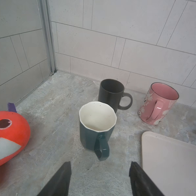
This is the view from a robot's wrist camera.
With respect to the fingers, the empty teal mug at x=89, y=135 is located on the left.
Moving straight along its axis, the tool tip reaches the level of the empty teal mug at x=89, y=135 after 12 cm.
